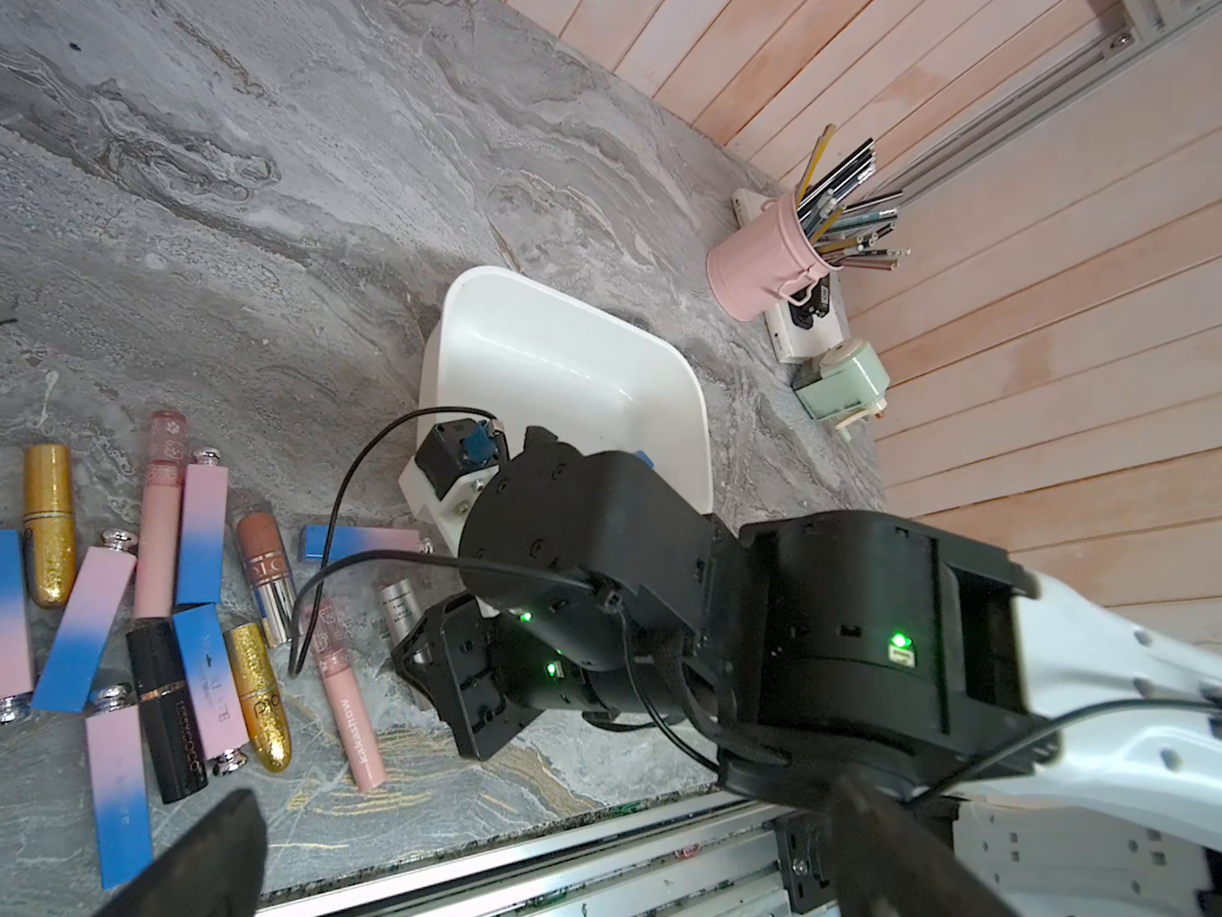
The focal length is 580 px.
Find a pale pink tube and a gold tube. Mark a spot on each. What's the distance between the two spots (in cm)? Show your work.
Pale pink tube: at (333, 656), depth ≈ 32.8 cm
Gold tube: at (50, 522), depth ≈ 27.4 cm
Difference in the image plane ≈ 13.6 cm
Depth difference = 32.8 - 27.4 = 5.4 cm
Total distance = √(difference in the image plane² + depth difference²) = √(13.6² + 5.4²) = 14.6 cm
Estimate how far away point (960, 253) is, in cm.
80.1
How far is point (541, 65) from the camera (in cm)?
59.1
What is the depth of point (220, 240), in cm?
36.7
